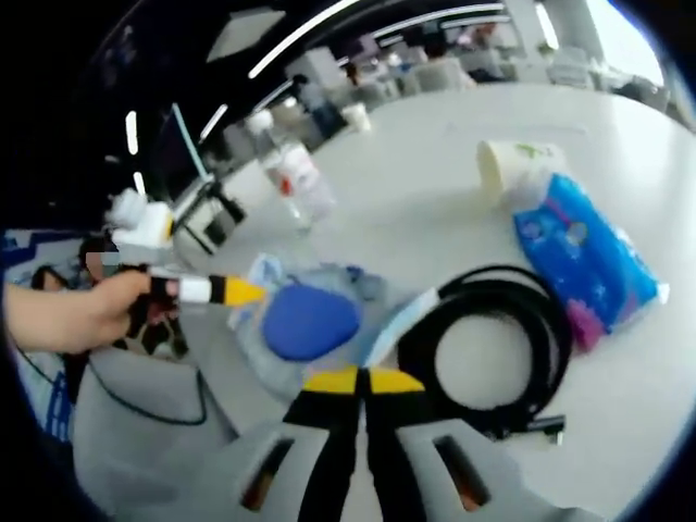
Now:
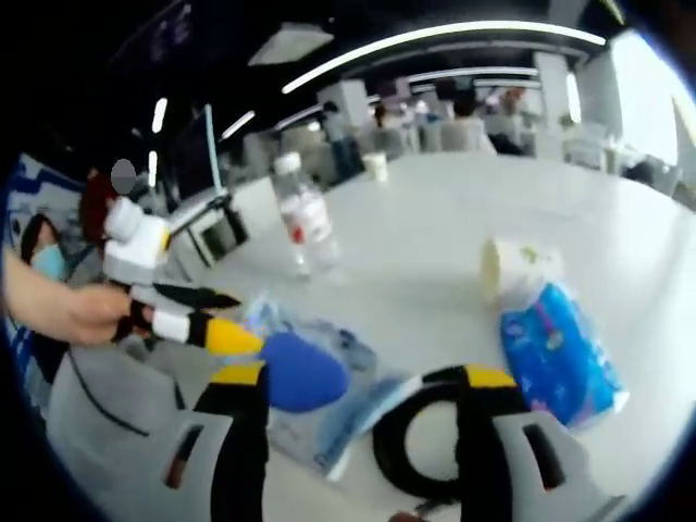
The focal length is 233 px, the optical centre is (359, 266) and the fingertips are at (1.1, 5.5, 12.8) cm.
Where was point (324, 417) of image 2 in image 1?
[341, 355]
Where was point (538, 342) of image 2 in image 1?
[560, 238]
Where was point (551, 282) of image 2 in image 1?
[557, 172]
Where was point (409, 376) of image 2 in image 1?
[423, 294]
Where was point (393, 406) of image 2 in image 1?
[408, 329]
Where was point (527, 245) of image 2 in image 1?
[522, 143]
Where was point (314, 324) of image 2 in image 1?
[319, 269]
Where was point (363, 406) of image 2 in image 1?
[378, 335]
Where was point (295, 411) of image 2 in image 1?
[309, 358]
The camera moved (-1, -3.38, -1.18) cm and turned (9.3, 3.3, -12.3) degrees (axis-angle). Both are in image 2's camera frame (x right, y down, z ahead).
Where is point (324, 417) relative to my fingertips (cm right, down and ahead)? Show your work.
Same point in image 1: (341, 355)
Lens distortion: too large to triangulate
Depth by eye ≈ 15.4 cm
Right of the camera ≈ -2.7 cm
Down from the camera ≈ 11.9 cm
From the fingertips = (right, down, depth) - fingertips = (-2.7, 11.9, 15.4) - (1.1, 5.5, 12.8) = (-3.8, 6.4, 2.6) cm
Between the fingers? no
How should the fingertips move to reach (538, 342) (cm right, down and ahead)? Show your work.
Same point in image 1: (560, 238)
Lens distortion: too large to triangulate
Depth by eye ≈ 15.0 cm
Right of the camera ≈ 15.7 cm
Down from the camera ≈ 6.6 cm
From the fingertips = (right, down, depth) - fingertips = (15.7, 6.6, 15.0) - (1.1, 5.5, 12.8) = (14.6, 1.1, 2.2) cm
Between the fingers? no
